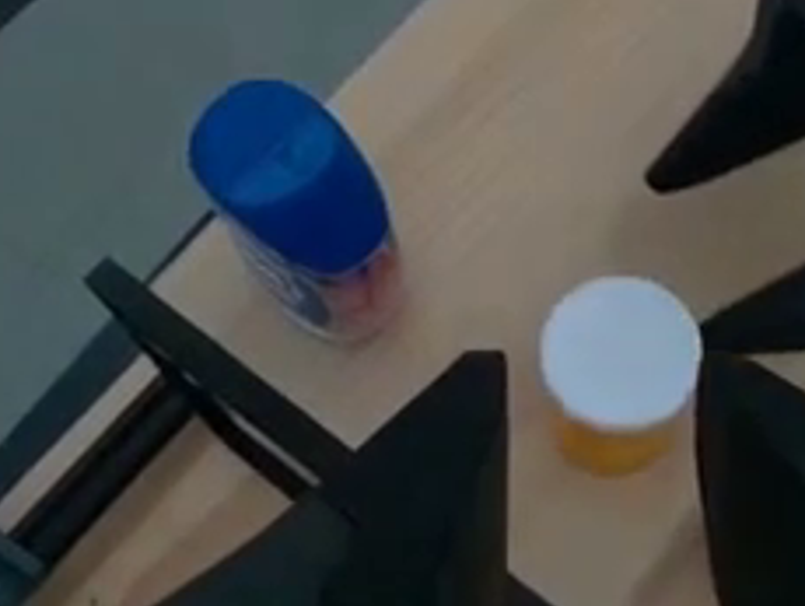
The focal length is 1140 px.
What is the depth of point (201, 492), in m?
0.517
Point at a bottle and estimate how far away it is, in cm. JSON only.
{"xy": [278, 166], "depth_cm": 31.8}
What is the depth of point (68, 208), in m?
1.540
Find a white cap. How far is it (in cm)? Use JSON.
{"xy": [621, 341], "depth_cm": 31.8}
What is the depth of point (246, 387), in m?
0.368
